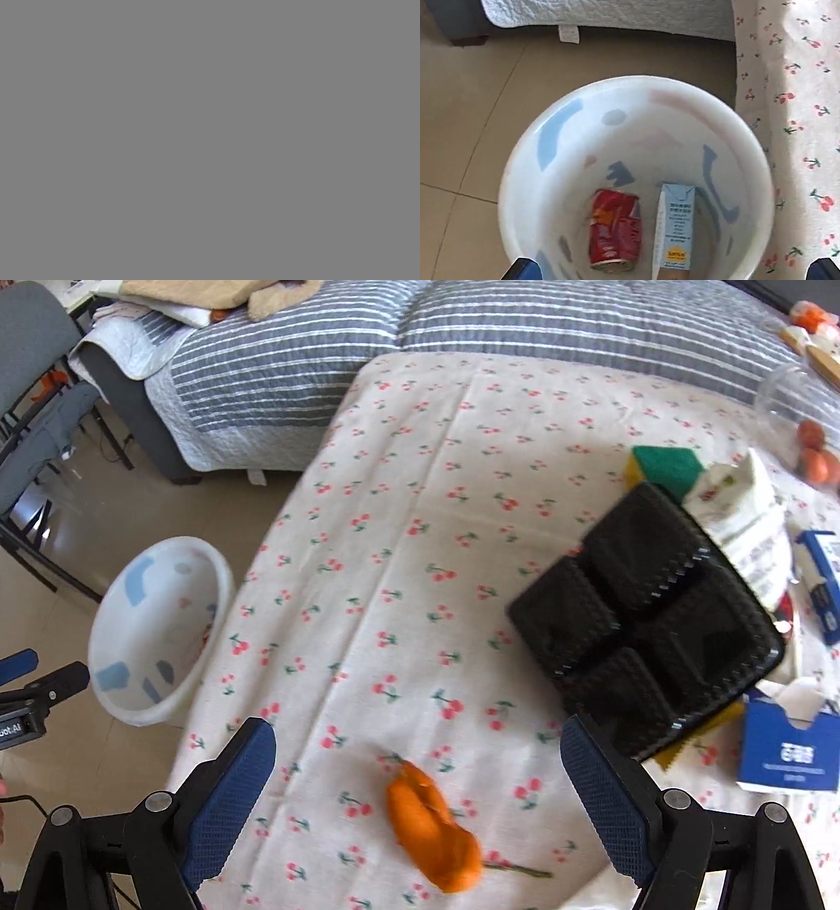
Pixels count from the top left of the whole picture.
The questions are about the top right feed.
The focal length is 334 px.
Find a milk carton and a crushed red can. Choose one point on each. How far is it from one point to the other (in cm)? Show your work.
Milk carton: pixel (672, 241), depth ≈ 31.3 cm
Crushed red can: pixel (615, 229), depth ≈ 32.7 cm
Gap in the image plane ≈ 5.8 cm
Depth gap = 32.7 − 31.3 = 1.4 cm
Total distance = √(gap in the image plane² + depth gap²) = √(5.8² + 1.4²) = 6.0 cm
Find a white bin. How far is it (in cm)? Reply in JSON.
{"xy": [534, 149], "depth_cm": 22.2}
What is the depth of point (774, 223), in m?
0.20
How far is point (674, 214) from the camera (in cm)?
32.5
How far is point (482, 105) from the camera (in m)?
0.60
